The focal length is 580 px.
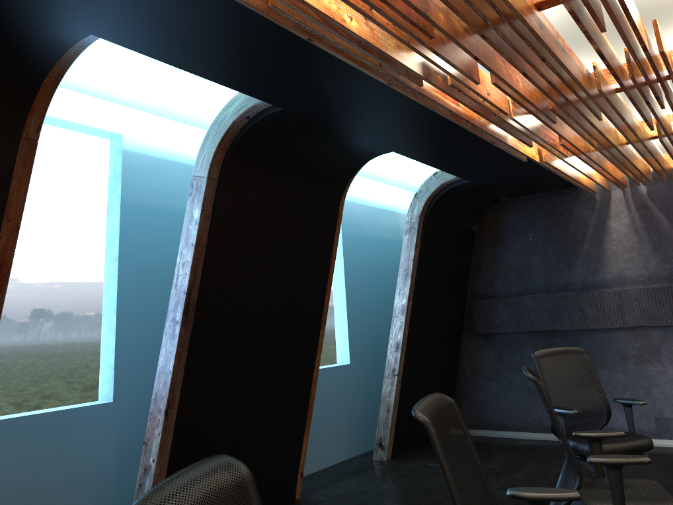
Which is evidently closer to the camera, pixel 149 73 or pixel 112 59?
pixel 112 59

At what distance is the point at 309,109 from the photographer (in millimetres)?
4058

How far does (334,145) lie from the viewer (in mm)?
4900

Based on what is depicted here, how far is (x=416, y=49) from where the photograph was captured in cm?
295

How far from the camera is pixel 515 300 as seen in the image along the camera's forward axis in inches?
310

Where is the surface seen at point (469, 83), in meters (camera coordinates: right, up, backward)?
(0.84, 1.05, -3.52)

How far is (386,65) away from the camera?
3.11 m

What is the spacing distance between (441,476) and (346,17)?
4954 mm

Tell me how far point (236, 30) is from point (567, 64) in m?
1.94

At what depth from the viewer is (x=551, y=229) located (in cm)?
764

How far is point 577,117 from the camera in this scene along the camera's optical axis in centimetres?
432

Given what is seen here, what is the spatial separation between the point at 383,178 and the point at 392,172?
1.11 feet

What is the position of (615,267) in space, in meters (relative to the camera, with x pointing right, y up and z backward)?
(3.40, -0.18, -7.18)

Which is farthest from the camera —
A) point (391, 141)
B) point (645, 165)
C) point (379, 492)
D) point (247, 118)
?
point (645, 165)

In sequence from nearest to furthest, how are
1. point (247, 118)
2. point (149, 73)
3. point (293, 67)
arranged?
point (293, 67) → point (247, 118) → point (149, 73)

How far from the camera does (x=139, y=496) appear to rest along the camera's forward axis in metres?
4.42

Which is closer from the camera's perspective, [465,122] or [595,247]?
[465,122]

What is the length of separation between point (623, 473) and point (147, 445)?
173 inches

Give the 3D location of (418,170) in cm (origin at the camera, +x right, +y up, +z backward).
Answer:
(116, 115, -812)

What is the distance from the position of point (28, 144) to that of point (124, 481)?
114 inches

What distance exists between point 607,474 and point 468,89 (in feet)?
7.47

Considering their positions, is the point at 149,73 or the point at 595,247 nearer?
the point at 149,73

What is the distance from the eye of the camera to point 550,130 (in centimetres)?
496
